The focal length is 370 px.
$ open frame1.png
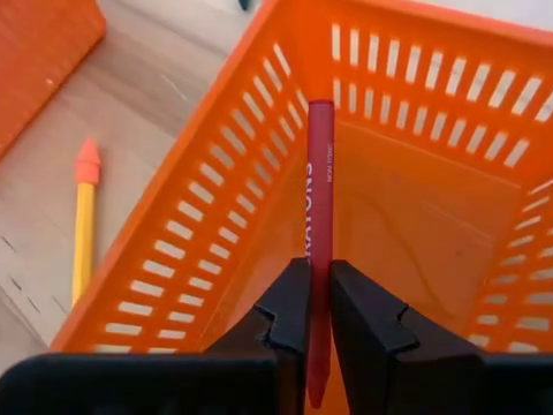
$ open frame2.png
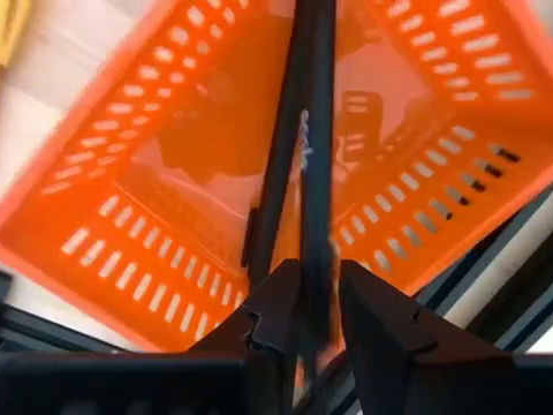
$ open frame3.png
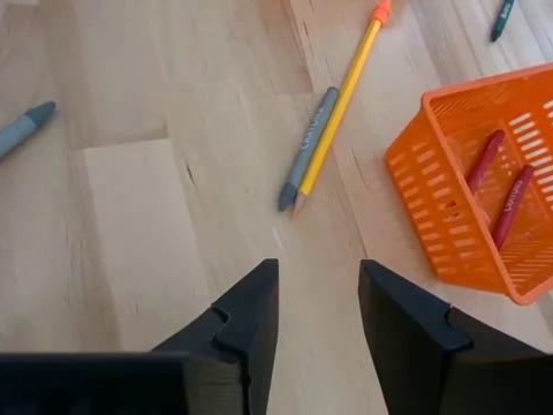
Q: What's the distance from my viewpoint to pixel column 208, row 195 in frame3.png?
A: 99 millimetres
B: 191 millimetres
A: B: 191 millimetres
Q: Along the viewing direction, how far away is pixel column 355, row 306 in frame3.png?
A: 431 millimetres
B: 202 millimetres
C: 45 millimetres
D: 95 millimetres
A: B: 202 millimetres
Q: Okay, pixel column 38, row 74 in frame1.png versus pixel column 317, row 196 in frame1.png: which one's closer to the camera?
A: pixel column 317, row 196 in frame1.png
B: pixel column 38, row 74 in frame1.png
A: A: pixel column 317, row 196 in frame1.png
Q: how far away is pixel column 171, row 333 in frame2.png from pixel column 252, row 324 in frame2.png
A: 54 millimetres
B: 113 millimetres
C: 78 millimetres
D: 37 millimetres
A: C: 78 millimetres
